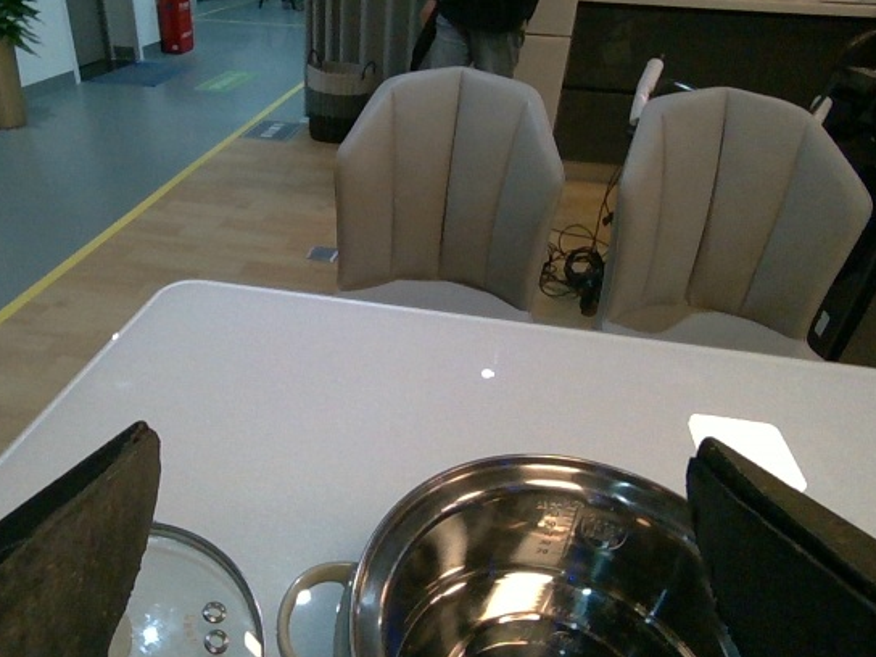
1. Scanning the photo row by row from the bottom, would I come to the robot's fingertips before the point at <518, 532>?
no
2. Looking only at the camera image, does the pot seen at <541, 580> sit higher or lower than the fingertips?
lower
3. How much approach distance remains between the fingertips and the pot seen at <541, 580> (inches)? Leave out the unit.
7.4
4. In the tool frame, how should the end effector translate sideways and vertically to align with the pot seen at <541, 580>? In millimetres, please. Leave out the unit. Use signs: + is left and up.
-105, -276
